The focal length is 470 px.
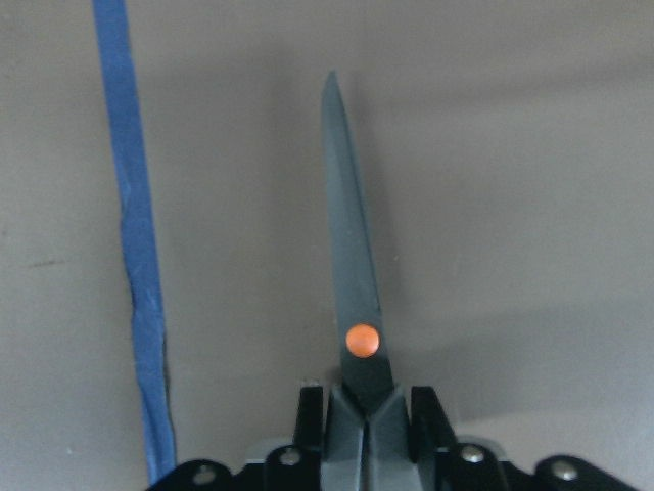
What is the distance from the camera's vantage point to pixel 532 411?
0.543 ft

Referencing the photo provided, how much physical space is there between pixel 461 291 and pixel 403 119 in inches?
2.37

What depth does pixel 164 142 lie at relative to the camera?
14.9cm

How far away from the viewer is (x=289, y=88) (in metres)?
0.15

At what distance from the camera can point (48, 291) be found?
0.15 metres

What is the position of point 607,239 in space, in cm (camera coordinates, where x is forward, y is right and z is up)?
(16.0, 9.3, 0.2)

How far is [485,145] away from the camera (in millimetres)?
154

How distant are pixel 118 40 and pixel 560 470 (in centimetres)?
16.7

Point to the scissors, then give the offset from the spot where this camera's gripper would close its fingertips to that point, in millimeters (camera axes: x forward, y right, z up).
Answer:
(354, 267), offset (-15, -5, 51)

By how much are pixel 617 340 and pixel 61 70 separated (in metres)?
0.20

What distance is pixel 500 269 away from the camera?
0.522 feet

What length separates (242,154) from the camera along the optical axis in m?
0.15

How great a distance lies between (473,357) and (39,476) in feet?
0.51

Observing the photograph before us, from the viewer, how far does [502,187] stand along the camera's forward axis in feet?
0.51

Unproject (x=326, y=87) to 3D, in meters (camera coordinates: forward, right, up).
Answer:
(0.148, -0.002, 0.049)

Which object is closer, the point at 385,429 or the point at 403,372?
the point at 385,429
